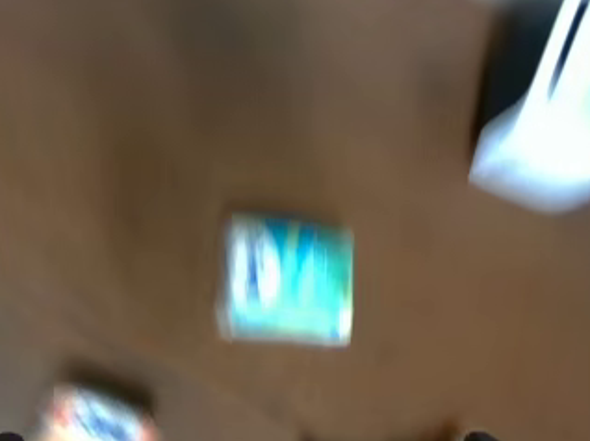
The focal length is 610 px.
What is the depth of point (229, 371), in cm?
34.5
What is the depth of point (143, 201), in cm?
34.4
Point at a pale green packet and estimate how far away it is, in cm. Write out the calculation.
Location: (288, 277)
Edge pixels: (227, 275), (351, 284)
Apparent size = sqrt((351 - 227)**2 + (284 - 275)**2) = 124 px
True size ~ 7.2 cm
Distance = focal length * true size / apparent size = 610 * 7.2 / 124 = 35.4 cm
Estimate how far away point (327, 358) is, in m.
0.36
